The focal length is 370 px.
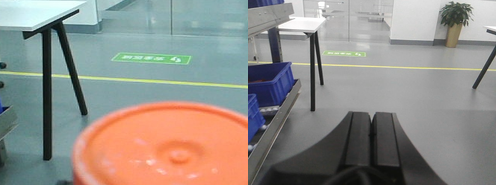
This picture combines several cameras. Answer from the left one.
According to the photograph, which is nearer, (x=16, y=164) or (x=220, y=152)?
(x=220, y=152)

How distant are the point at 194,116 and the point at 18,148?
2.170 m

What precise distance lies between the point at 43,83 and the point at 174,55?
1963mm

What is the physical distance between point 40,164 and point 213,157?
197.9cm

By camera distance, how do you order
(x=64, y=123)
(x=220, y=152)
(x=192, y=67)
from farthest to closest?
(x=192, y=67) → (x=64, y=123) → (x=220, y=152)

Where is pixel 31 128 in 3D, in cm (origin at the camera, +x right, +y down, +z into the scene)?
(-56.2, 22.3, 237.9)

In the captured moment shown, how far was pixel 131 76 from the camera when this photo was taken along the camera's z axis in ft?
10.441

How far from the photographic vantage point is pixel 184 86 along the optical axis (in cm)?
287.2

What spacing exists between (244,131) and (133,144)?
2.7 cm

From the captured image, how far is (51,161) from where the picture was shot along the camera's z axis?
6.544 feet

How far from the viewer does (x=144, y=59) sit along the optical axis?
3600 mm

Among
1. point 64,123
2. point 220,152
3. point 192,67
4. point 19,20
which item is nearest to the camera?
point 220,152

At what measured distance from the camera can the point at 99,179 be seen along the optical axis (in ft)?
0.249

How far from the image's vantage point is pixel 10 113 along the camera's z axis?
1787 mm

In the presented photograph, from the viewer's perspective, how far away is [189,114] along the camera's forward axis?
0.306 feet

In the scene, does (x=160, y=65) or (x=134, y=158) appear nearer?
(x=134, y=158)

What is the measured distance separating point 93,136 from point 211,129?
0.028 m

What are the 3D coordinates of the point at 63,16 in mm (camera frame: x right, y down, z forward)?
(-309, -397, 1992)

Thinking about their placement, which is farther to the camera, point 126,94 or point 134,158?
point 126,94

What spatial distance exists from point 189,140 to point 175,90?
2.760 m

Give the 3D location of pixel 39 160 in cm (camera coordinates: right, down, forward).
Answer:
(-43.9, 35.8, 201.5)

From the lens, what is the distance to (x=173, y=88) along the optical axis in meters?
2.854

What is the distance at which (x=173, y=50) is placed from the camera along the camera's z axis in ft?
12.656
